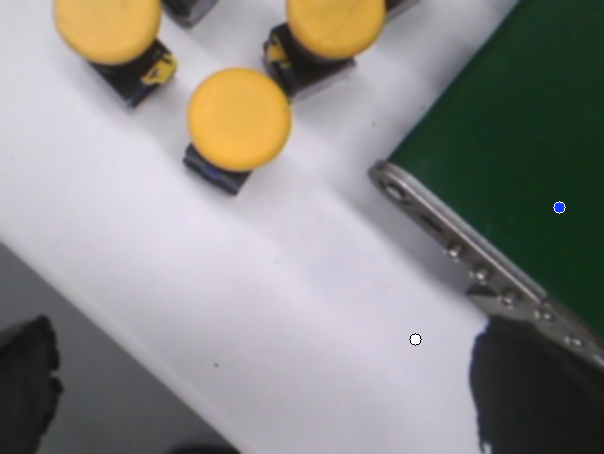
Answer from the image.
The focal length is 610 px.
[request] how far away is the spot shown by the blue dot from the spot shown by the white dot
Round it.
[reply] 0.10 metres
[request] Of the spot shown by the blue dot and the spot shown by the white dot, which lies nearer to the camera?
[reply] The spot shown by the blue dot
